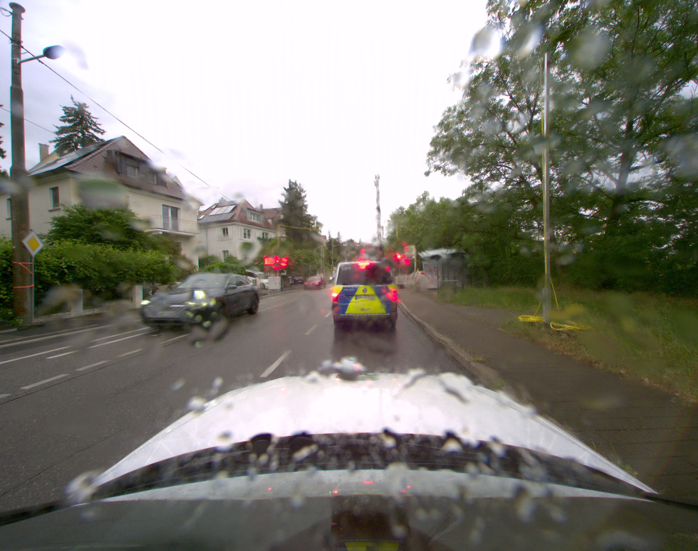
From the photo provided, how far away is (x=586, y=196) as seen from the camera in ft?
42.7

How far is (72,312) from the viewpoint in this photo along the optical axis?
9.19 metres

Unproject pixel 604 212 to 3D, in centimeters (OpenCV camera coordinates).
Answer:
(1213, -295, 1262)

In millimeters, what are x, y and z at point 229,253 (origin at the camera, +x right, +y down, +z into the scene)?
(-16424, -2743, 34583)

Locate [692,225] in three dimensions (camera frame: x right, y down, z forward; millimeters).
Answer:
(10943, -1540, 8439)

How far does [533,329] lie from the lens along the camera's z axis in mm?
5049

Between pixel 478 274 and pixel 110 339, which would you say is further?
pixel 478 274

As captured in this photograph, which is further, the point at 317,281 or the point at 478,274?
the point at 317,281

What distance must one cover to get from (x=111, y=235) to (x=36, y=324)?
7.84 metres

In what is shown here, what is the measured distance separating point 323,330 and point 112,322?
7.14 meters

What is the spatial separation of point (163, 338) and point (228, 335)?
1679 millimetres

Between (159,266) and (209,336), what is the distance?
8.66 metres

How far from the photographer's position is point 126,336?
265 inches

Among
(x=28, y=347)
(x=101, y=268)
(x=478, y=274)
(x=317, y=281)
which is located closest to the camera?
(x=28, y=347)

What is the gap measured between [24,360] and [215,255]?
110 ft

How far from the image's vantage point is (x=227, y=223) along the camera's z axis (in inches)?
1353

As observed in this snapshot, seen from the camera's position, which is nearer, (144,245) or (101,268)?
(101,268)

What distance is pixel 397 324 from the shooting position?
7043 mm

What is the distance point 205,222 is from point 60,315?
30.3 m

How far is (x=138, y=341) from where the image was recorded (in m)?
6.14

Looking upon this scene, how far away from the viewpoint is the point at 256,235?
3813 centimetres

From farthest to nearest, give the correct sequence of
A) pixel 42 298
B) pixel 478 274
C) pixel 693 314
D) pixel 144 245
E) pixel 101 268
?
pixel 478 274, pixel 144 245, pixel 101 268, pixel 42 298, pixel 693 314

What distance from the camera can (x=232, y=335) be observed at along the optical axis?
267 inches
